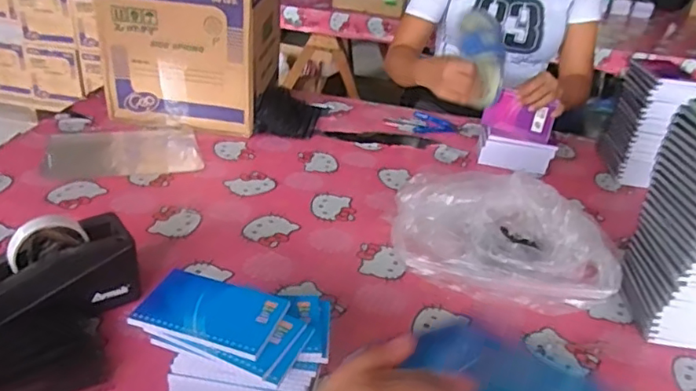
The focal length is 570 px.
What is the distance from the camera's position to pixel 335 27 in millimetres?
2331

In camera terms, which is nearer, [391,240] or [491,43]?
[391,240]

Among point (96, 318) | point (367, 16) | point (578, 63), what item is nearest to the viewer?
point (96, 318)

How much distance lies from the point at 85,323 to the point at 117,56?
24.90 inches

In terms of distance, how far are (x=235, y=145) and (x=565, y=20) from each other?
80.0cm

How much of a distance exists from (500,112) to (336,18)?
4.397 ft

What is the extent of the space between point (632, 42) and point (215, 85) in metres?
1.92

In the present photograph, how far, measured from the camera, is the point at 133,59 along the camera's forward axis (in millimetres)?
1114

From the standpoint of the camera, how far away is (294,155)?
3.676 feet

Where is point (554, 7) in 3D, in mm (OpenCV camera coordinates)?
(461, -419, 1273)

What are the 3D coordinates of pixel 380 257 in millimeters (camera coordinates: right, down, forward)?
(48, 91, 846)

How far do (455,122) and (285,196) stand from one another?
1.752 ft

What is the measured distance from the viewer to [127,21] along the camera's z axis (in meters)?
1.07

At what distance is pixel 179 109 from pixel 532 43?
790 millimetres

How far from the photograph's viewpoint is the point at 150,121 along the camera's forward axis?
3.866 feet

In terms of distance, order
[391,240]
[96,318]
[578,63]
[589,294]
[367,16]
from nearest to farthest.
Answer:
[96,318]
[589,294]
[391,240]
[578,63]
[367,16]

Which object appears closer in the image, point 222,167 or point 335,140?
point 222,167

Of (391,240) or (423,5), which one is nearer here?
(391,240)

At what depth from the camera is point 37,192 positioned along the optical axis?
92.4 cm

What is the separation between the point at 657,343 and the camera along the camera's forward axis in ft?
2.43

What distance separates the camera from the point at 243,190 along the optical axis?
38.58 inches

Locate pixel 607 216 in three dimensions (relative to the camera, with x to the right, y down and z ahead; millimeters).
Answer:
(495, 40, 1088)

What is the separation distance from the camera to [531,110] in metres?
1.11
